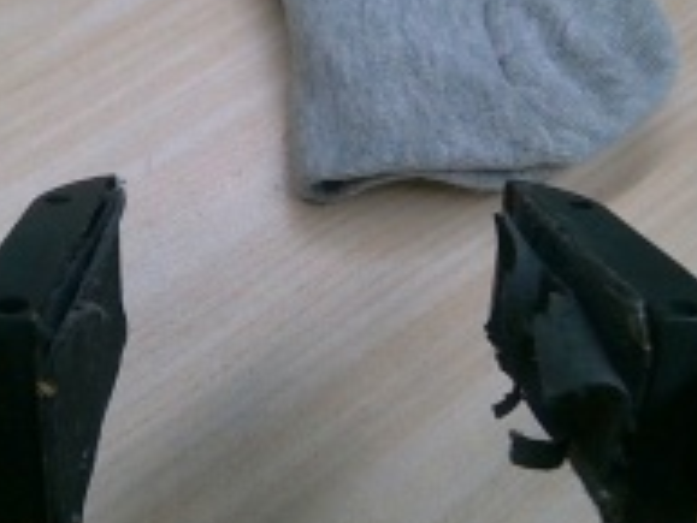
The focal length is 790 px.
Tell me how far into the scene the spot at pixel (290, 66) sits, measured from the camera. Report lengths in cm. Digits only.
16.3
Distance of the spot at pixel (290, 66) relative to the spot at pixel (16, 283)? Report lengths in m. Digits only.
0.104
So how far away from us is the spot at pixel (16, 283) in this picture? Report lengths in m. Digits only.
0.071
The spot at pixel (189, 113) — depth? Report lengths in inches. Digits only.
6.2
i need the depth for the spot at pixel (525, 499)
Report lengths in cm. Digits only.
13.5
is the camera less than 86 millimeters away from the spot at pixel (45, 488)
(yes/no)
Yes.
